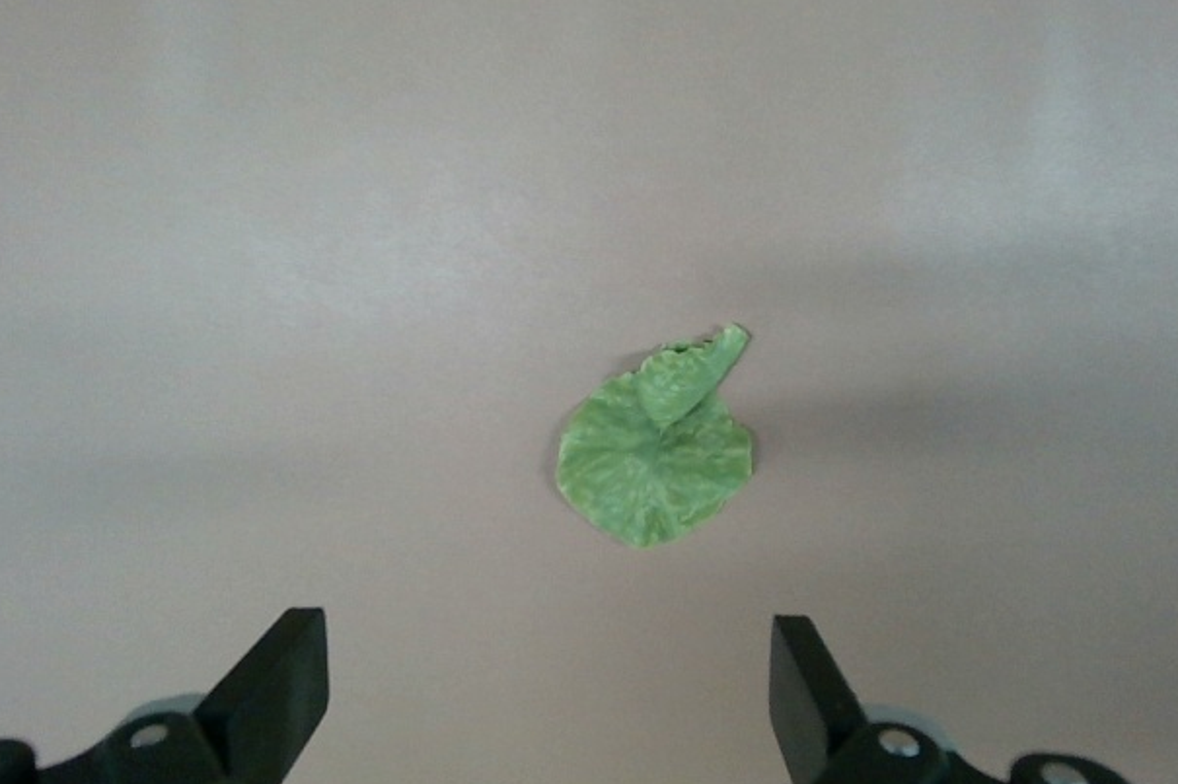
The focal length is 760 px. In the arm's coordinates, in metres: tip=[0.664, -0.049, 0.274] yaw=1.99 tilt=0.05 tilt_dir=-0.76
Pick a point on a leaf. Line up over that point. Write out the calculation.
Leaf: pixel (645, 479)
Spot straight below the gripper: (602, 419)
Gap right in the picture ≈ 0.025 m
Gap up in the picture ≈ -0.037 m
Picture right, in the arm's axes = (cos(yaw), sin(yaw)) = (cos(1.99), sin(1.99)) = (-0.407, 0.913)
Picture up, in the arm's axes = (-sin(yaw), cos(yaw)) = (-0.913, -0.407)
Move = gap right × picture right + gap up × picture up = 0.025 × (-0.407, 0.913) + (-0.037) × (-0.913, -0.407) = (0.024, 0.038) m
New position = tip + move = (0.664, -0.049) + (0.024, 0.038) = (0.688, -0.011) m
Length of the move = √(0.024² + 0.038²) = 0.045 m
Already lined up (within 0.02 m)? 0.045 ≥ 0.02, so no
